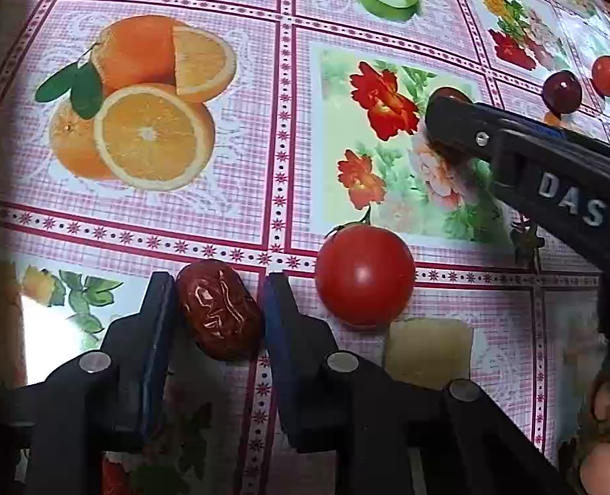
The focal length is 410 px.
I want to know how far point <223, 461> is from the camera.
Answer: That's 11.4 cm.
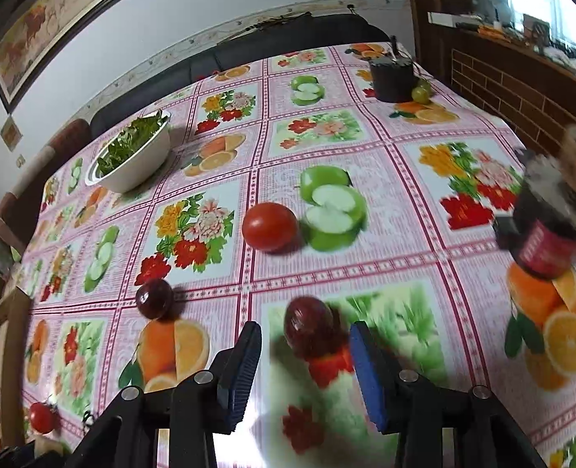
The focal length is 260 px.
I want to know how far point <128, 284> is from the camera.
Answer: That's 19.2 cm.
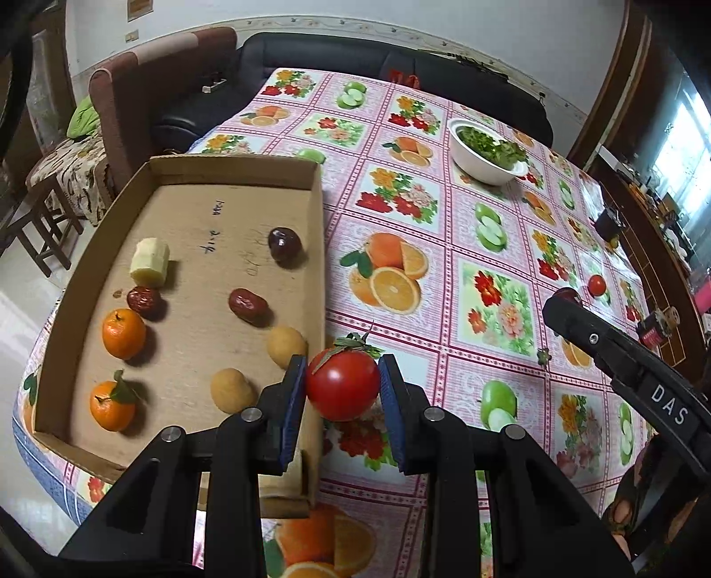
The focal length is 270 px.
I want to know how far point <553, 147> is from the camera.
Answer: That's 112.9 cm.
